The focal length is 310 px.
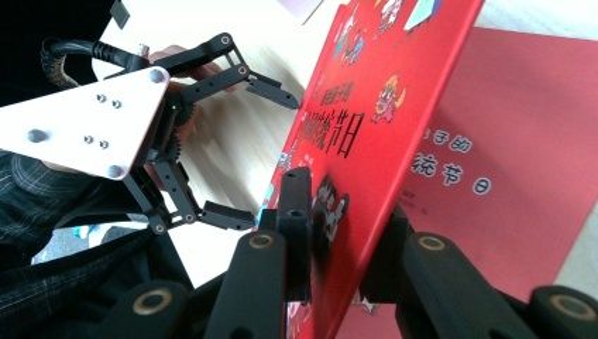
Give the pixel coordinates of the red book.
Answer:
(381,127)

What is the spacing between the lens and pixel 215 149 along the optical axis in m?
0.28

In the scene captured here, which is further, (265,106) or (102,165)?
(265,106)

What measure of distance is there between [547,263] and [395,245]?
13.3 centimetres

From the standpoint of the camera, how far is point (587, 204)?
0.15m

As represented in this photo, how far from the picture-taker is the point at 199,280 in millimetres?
276

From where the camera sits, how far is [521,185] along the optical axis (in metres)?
0.16

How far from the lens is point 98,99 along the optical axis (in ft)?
0.50

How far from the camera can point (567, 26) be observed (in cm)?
15.8

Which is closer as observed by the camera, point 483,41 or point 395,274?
point 395,274

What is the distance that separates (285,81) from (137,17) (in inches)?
9.81

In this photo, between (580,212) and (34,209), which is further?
(34,209)

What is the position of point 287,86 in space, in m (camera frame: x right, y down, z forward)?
(-0.009, -0.066, 0.246)

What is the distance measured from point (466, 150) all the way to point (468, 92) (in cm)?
3.4

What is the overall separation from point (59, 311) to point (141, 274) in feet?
0.28

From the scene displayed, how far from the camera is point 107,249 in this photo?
1.299 ft

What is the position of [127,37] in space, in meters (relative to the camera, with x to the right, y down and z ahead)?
(-0.212, -0.164, 0.378)

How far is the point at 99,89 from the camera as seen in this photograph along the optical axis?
0.15 meters
